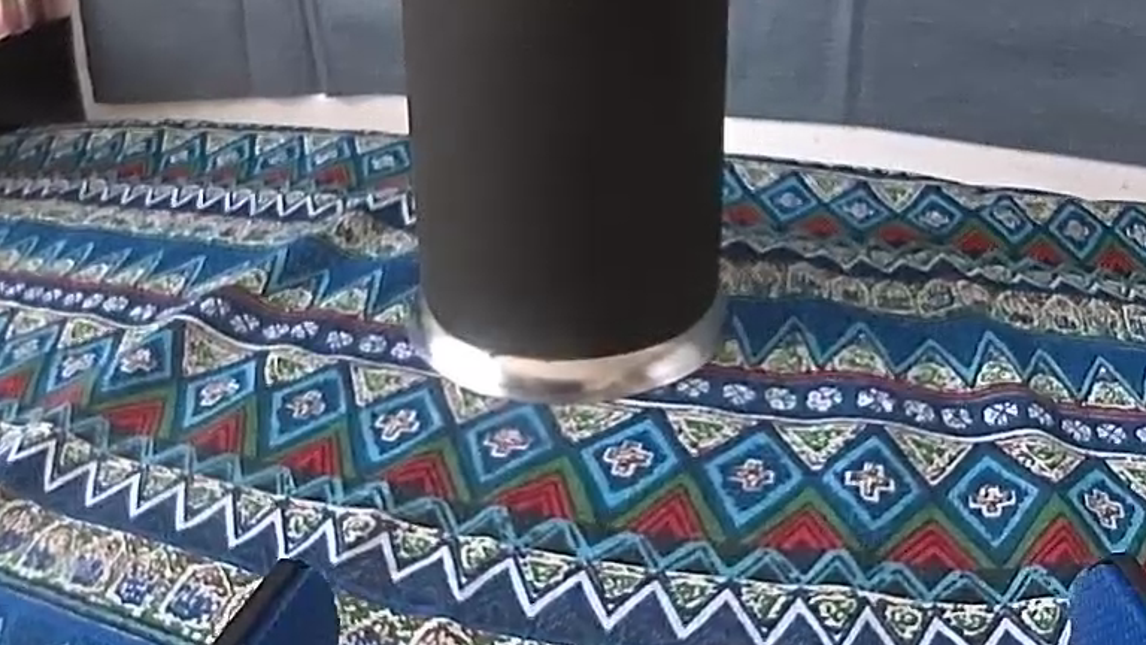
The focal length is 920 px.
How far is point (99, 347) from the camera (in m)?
0.309
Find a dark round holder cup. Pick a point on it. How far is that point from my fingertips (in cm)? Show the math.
Where the fingertips would meet: at (701, 564), depth ≈ 12.9 cm
Dark round holder cup: at (566, 6), depth ≈ 24.6 cm
Forward = object depth - fingertip depth = 24.6 - 12.9 = 11.7 cm
Right of the fingertips ≈ -3.7 cm
Down from the fingertips ≈ -12.2 cm
Straight-line distance = √(forward² + right² + down²) = √(11.7² + (-3.7)² + (-12.2)²) = 17.3 cm
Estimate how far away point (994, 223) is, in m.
0.427
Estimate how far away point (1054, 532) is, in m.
0.240
